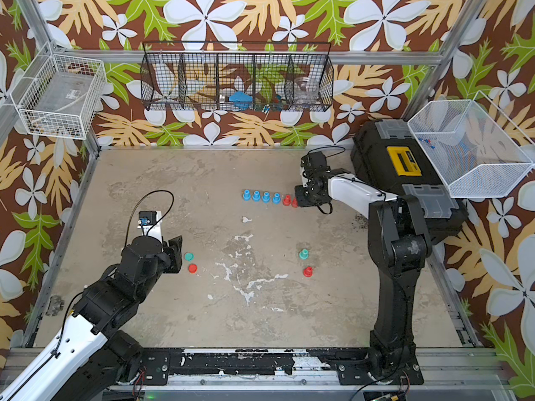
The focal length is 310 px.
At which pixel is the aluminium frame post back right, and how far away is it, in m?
(453, 47), 0.911 m
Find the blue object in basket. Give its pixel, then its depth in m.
(240, 99), 0.964 m
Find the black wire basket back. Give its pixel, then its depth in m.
(189, 77), 1.002 m
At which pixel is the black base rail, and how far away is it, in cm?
(344, 366), 75.7 cm
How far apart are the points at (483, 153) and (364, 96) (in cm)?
40.1
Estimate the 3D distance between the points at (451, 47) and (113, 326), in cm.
113.4
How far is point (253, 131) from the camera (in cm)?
121.3
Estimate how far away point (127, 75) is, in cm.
101.7
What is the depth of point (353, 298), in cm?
86.6
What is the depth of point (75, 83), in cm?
93.7
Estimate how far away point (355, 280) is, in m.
0.92
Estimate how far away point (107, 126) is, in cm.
119.3
